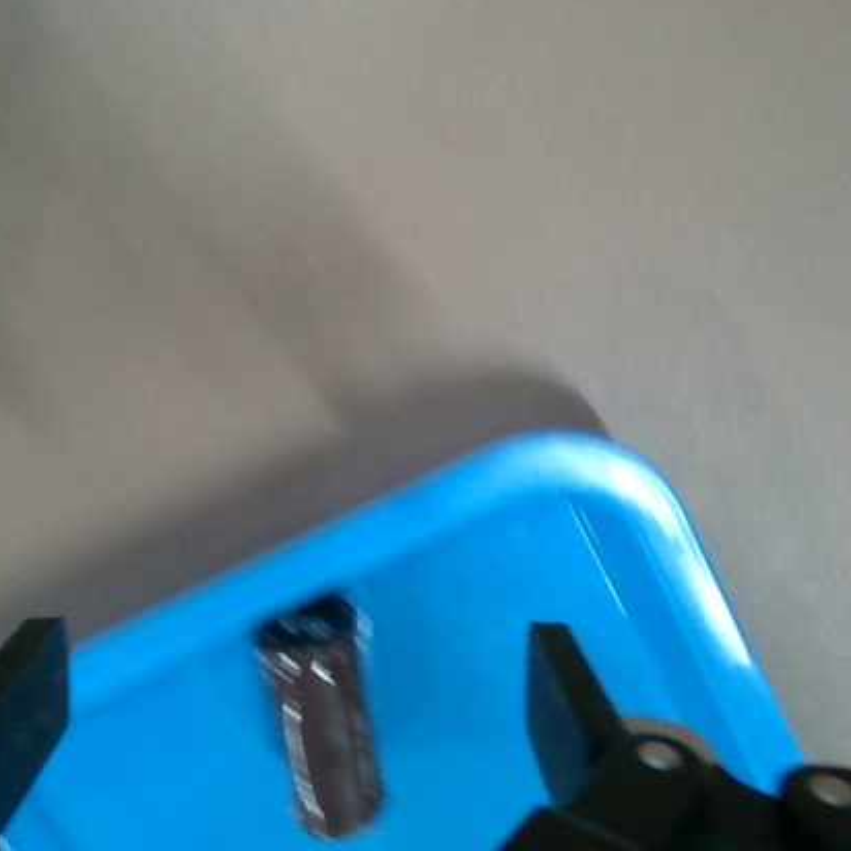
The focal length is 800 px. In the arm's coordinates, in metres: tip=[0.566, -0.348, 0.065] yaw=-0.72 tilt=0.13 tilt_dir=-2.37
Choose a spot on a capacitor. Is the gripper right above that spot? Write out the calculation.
Capacitor: pixel (323, 738)
Where the gripper would land: (310, 557)
Offset right in the picture ≈ 0.002 m
Offset up in the picture ≈ -0.055 m
Picture right, in the arm's axes = (cos(yaw), sin(yaw)) = (cos(-0.72), sin(-0.72)) = (0.752, -0.659)
Picture up, in the arm's axes = (-sin(yaw), cos(yaw)) = (0.659, 0.752)
Move = offset right · picture right + offset up · picture up = 0.002 · (0.752, -0.659) + (-0.055) · (0.659, 0.752) = (-0.035, -0.043) m
Goal = tip + move = (0.566, -0.348) + (-0.035, -0.043) = (0.531, -0.391) m
Length of the move = √((-0.035)² + (-0.043)²) = 0.055 m
Lined up (within 0.02 m)? 0.055 ≥ 0.02, so no
